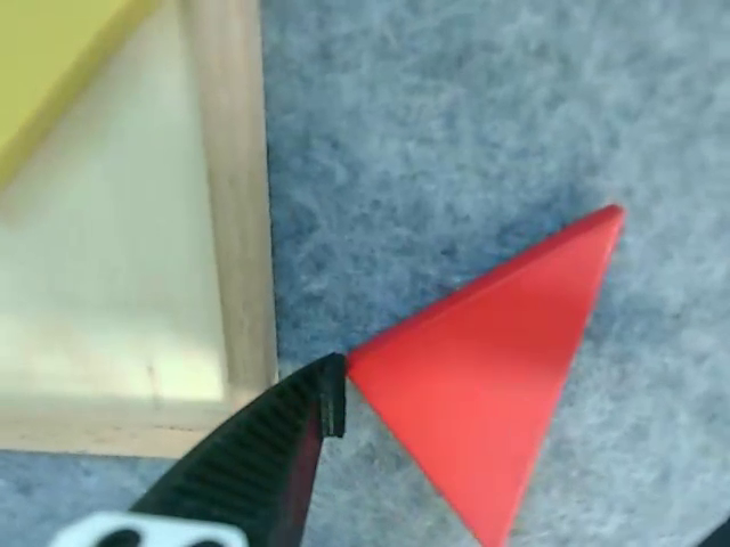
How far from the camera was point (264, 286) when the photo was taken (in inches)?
4.32

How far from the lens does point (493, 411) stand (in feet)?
0.37

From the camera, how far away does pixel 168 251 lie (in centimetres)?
11.4

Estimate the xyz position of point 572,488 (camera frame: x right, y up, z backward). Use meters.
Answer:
(0.051, -0.057, -0.138)

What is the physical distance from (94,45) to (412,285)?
77mm

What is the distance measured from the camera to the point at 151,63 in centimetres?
9.9

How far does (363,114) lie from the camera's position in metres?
0.10

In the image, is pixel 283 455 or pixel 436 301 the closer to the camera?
pixel 283 455

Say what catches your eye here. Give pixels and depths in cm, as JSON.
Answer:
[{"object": "red triangle", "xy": [491, 364], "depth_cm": 10.8}]

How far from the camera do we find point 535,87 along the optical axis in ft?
0.33

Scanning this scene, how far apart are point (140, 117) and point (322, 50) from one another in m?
0.04

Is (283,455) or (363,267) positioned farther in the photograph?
(363,267)

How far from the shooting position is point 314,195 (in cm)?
11.0

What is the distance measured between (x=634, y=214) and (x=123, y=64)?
0.11 meters

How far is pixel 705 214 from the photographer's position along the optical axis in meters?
0.11

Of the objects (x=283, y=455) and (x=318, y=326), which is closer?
(x=283, y=455)

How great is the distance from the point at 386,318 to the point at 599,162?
57 millimetres

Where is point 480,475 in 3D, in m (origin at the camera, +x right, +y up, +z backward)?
(0.023, -0.046, -0.119)
